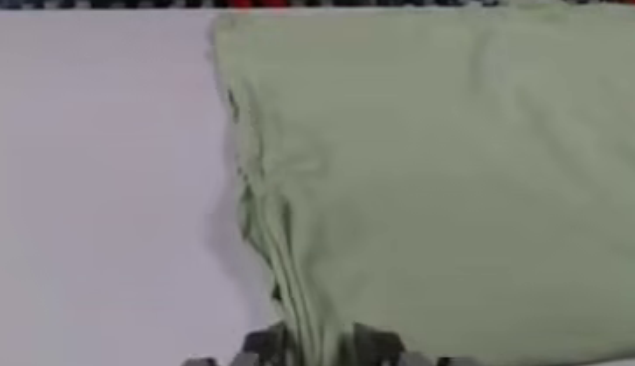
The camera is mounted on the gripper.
Of point (x=448, y=186) and point (x=109, y=296), the one sitting further away is point (x=448, y=186).
Between point (x=144, y=218) and point (x=600, y=333), the one that comes first in depth is point (x=600, y=333).
Depth-wise, of point (x=480, y=212) and point (x=205, y=326), the nearer is point (x=205, y=326).
